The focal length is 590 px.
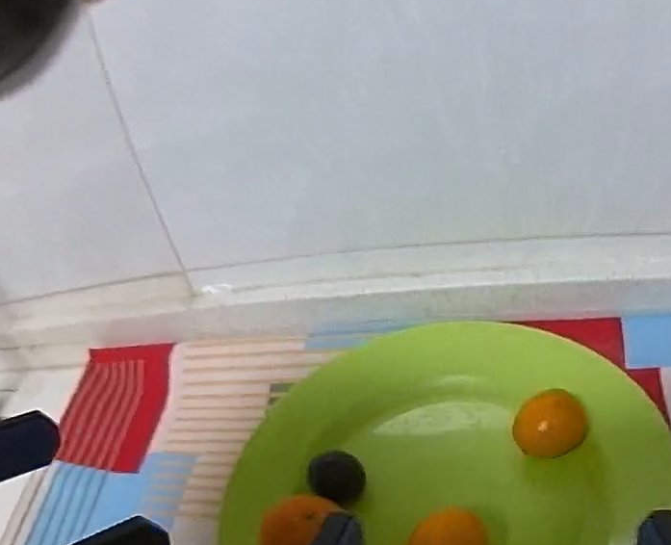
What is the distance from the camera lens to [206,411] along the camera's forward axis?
0.363 meters

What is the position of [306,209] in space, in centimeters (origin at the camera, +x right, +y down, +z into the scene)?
(-1.7, -3.6, 34.1)

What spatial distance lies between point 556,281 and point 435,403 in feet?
0.311

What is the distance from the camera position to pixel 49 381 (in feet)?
1.484

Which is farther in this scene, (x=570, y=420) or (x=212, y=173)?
(x=212, y=173)

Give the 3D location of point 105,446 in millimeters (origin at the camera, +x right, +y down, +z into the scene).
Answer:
(-157, 105, 361)

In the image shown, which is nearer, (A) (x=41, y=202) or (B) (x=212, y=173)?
(B) (x=212, y=173)

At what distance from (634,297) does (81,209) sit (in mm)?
355

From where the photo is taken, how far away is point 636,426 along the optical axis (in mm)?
242

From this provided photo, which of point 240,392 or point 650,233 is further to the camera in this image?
point 240,392

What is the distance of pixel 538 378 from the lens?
0.289 m

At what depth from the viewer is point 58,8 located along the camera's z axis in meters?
0.286

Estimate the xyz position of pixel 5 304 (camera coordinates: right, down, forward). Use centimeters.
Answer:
(-29.3, 1.5, 46.2)

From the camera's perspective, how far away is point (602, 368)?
275 millimetres

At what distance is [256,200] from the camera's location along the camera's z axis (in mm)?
344

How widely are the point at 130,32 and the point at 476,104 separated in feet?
0.627

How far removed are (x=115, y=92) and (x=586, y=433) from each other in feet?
1.033

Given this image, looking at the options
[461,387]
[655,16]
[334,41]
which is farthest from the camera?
[461,387]

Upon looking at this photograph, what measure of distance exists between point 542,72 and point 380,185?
105 mm

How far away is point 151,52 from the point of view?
0.301 meters

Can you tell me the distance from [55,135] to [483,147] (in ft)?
0.869

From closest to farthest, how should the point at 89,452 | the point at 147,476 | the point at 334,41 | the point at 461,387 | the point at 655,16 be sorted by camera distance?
the point at 655,16 < the point at 334,41 < the point at 461,387 < the point at 147,476 < the point at 89,452

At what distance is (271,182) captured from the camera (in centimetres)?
33.4
